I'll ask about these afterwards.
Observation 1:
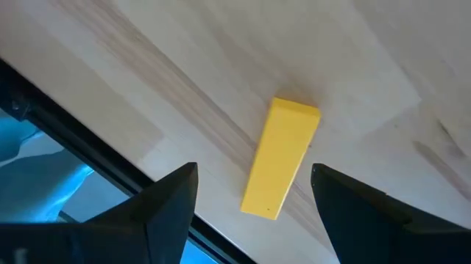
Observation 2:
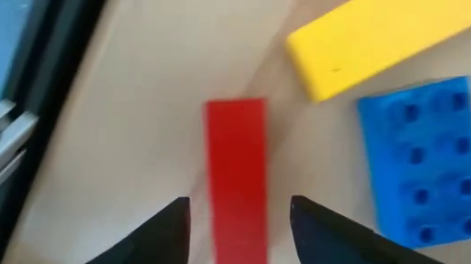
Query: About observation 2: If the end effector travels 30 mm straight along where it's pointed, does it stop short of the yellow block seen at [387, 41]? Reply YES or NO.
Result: NO
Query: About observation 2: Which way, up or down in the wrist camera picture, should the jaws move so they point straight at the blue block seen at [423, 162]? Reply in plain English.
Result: Go up.
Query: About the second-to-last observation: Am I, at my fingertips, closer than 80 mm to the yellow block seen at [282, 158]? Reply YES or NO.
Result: YES
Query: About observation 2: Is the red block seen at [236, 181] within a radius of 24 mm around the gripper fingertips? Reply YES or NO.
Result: YES
